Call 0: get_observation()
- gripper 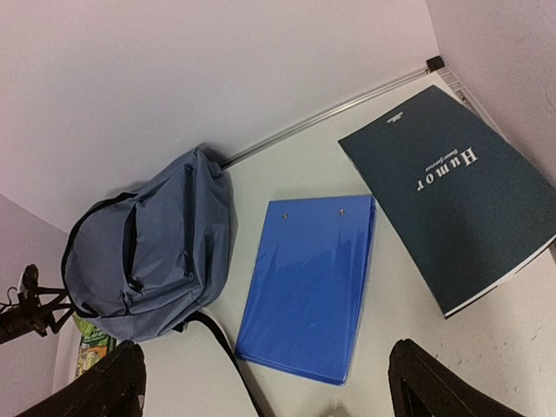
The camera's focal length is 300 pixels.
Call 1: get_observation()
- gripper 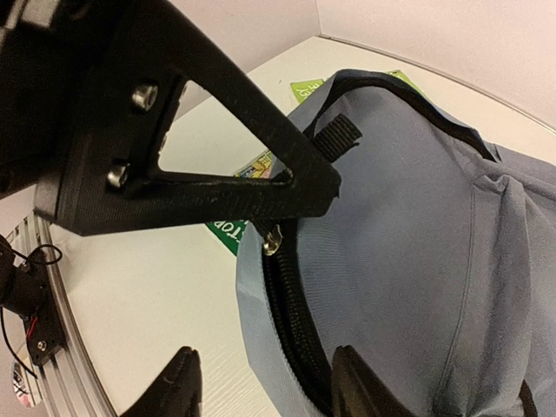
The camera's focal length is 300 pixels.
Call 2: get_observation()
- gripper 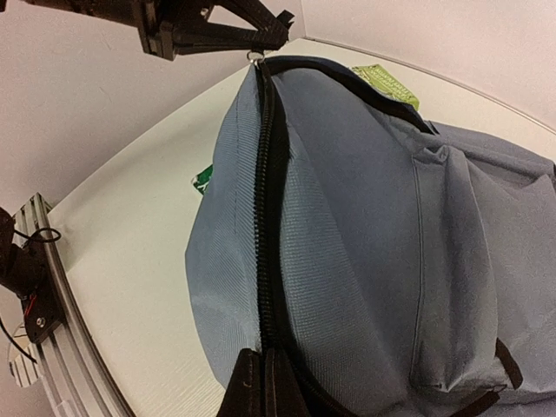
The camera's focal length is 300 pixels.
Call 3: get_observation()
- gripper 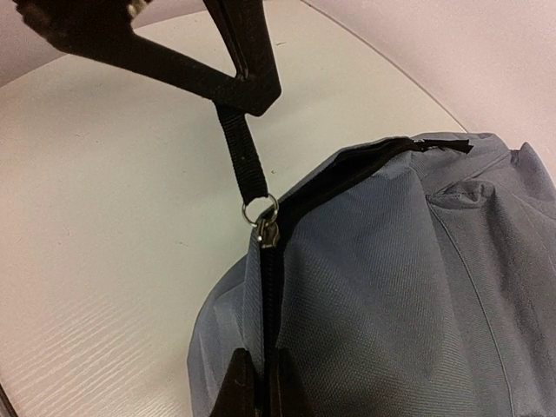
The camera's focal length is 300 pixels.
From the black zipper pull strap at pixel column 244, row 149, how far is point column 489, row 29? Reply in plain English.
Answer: A straight line from the black zipper pull strap at pixel column 244, row 149 to point column 489, row 29 would be 52.7 centimetres long.
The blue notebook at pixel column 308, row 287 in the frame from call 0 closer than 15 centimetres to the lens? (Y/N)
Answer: N
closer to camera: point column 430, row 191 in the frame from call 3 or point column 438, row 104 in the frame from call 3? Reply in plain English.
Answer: Between point column 430, row 191 in the frame from call 3 and point column 438, row 104 in the frame from call 3, the lens is nearest to point column 430, row 191 in the frame from call 3.
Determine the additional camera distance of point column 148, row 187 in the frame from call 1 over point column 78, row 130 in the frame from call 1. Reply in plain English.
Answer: The additional distance from the camera to point column 148, row 187 in the frame from call 1, beyond point column 78, row 130 in the frame from call 1, is 2.1 centimetres.
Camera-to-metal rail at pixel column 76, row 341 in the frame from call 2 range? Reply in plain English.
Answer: The metal rail at pixel column 76, row 341 in the frame from call 2 is at a depth of 28.7 centimetres.
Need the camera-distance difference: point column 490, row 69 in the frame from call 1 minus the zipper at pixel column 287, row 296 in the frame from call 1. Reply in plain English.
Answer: From the camera, point column 490, row 69 in the frame from call 1 is more distant than the zipper at pixel column 287, row 296 in the frame from call 1 by 29.0 centimetres.
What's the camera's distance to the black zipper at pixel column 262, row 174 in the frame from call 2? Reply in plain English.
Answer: The distance between the lens and the black zipper at pixel column 262, row 174 in the frame from call 2 is 11.0 centimetres.
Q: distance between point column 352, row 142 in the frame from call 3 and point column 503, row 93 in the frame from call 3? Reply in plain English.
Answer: Straight-line distance, point column 352, row 142 in the frame from call 3 to point column 503, row 93 in the frame from call 3: 33.3 centimetres.
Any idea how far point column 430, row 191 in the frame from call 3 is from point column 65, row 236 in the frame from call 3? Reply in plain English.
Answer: The straight-line distance between point column 430, row 191 in the frame from call 3 and point column 65, row 236 in the frame from call 3 is 29.8 centimetres.
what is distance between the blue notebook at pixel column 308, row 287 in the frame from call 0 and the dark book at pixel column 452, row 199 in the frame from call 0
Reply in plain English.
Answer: Going straight from the blue notebook at pixel column 308, row 287 in the frame from call 0 to the dark book at pixel column 452, row 199 in the frame from call 0 covers 19.7 centimetres.
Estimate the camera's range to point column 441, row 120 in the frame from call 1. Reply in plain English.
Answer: The camera sees point column 441, row 120 in the frame from call 1 at a depth of 25.2 centimetres.
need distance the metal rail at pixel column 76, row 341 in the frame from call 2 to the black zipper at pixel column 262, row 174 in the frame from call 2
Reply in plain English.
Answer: The Euclidean distance from the metal rail at pixel column 76, row 341 in the frame from call 2 to the black zipper at pixel column 262, row 174 in the frame from call 2 measures 34.2 centimetres.
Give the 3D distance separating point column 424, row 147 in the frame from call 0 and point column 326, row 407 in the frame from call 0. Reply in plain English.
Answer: Measured in 3D, the distance from point column 424, row 147 in the frame from call 0 to point column 326, row 407 in the frame from call 0 is 32.2 centimetres.
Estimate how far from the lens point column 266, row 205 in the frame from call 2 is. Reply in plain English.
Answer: The image puts point column 266, row 205 in the frame from call 2 at a depth of 10.5 centimetres.
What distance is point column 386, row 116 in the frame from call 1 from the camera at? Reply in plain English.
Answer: From the lens, point column 386, row 116 in the frame from call 1 is about 23.4 centimetres away.
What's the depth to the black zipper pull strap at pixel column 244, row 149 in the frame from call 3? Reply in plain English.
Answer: Seen from the camera, the black zipper pull strap at pixel column 244, row 149 in the frame from call 3 lies at a depth of 11.3 centimetres.
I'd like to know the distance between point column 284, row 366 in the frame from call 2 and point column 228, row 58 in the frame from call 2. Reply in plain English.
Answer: distance from point column 284, row 366 in the frame from call 2 to point column 228, row 58 in the frame from call 2 is roughly 66.1 centimetres
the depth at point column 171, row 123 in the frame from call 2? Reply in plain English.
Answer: From the lens, point column 171, row 123 in the frame from call 2 is about 53.6 centimetres away.
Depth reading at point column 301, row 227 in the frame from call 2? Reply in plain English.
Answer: The z-distance from the camera to point column 301, row 227 in the frame from call 2 is 10.4 centimetres.
